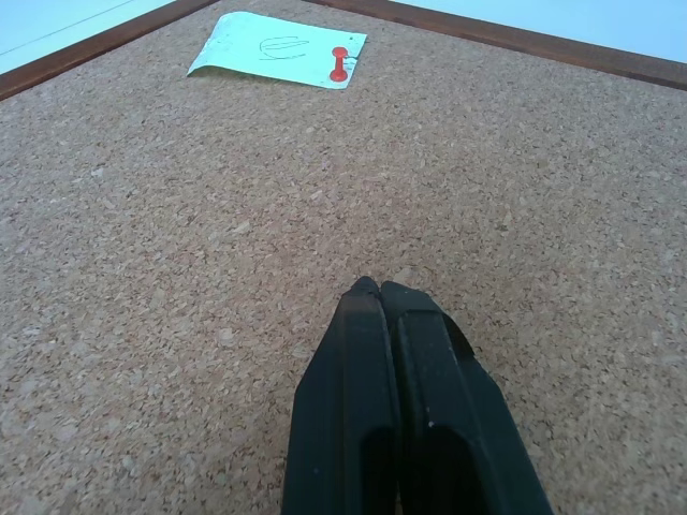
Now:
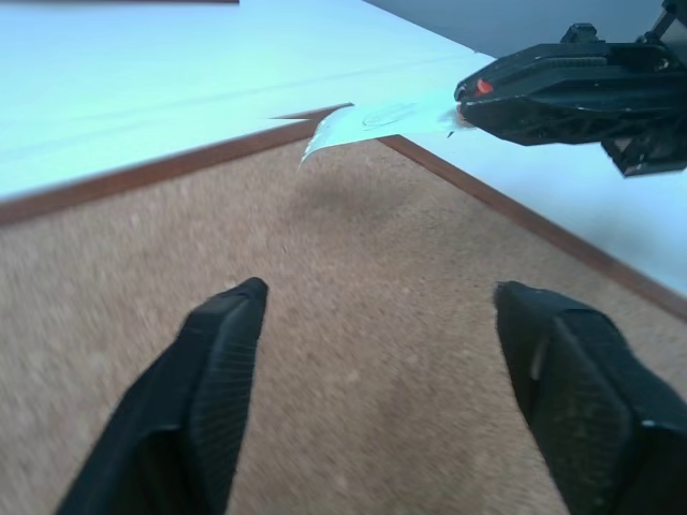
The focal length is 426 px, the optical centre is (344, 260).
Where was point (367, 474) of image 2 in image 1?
[257, 321]
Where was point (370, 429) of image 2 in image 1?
[262, 275]
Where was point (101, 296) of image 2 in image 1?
out of view
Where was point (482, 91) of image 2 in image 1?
moved
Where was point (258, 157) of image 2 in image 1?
[134, 43]
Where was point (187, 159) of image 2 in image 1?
[48, 63]
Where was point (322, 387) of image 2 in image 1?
[204, 246]
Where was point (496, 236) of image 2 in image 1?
[422, 53]
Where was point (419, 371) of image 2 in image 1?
[324, 205]
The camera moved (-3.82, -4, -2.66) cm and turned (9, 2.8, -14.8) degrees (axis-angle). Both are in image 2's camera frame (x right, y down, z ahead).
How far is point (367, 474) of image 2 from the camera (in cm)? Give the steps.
In image 1: (257, 321)
Lens distortion: small
Without the rotation = (257, 321) rotated by (-9, -2.8, 14.8) degrees = (210, 363)
Shift in x = 210 - 367 = -157 px
Pixels from centre = 210 - 344 = -134 px
Depth = (focal length · move right - pixels from centre · move ahead) / shift = (426 · (-3.82) - (-134) · (-2.66)) / (-157) = (-1627.32 - 356.44) / (-157) = -1983.76 / (-157) = 12.6 cm
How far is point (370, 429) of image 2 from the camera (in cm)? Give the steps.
In image 1: (262, 275)
Lens distortion: small
Without the rotation = (262, 275) rotated by (-9, -2.8, 14.8) degrees = (229, 318)
Shift in x = 229 - 370 = -141 px
Pixels from centre = 229 - 344 = -115 px
Depth = (focal length · move right - pixels from centre · move ahead) / shift = (426 · (-3.82) - (-115) · (-2.66)) / (-141) = (-1627.32 - 305.9) / (-141) = -1933.22 / (-141) = 13.7 cm
